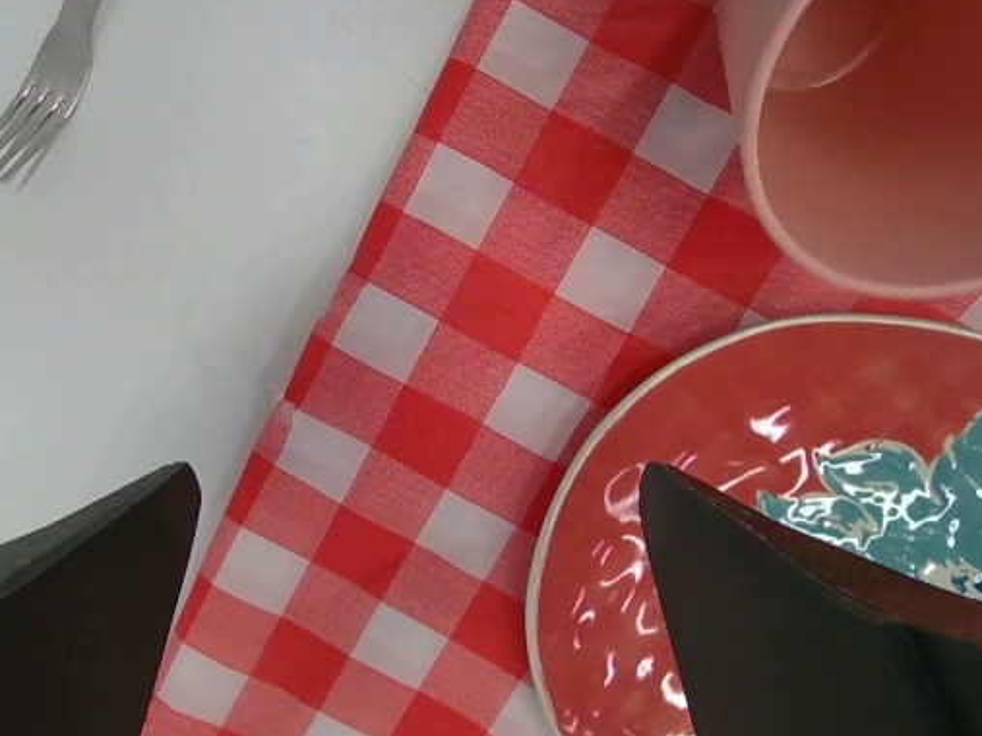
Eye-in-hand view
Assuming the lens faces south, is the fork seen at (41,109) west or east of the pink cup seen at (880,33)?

east

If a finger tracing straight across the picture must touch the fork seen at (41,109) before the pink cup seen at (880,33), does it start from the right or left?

left

